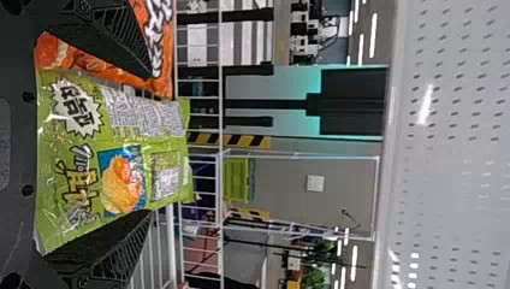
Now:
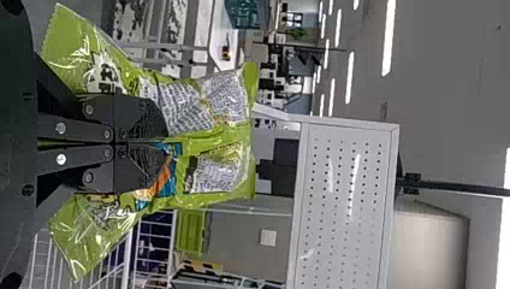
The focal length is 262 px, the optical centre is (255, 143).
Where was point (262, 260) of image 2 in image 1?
[310, 206]
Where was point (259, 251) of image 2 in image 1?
[307, 195]
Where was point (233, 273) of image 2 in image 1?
[281, 219]
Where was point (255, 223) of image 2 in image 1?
[300, 169]
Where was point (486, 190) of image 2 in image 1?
out of view
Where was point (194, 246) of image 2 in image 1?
[239, 193]
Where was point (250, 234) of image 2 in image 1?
[296, 180]
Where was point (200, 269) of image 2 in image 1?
[247, 216]
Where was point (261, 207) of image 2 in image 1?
[308, 152]
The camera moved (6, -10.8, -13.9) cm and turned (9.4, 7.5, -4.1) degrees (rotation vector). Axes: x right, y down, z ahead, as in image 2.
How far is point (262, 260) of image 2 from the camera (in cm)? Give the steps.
Same point in image 1: (310, 206)
Lens distortion: small
Without the rotation = (310, 206) rotated by (-9.4, -7.5, 4.1) degrees = (271, 255)
Disparity in x = 271 - 262 = 9 px, too small to triangulate
Depth ≈ 214.8 cm
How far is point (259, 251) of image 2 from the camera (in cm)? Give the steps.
Same point in image 1: (307, 195)
Lens distortion: small
Without the rotation = (307, 195) rotated by (-9.4, -7.5, 4.1) degrees = (268, 243)
Disparity in x = 268 - 259 = 9 px, too small to triangulate
Depth ≈ 216.4 cm
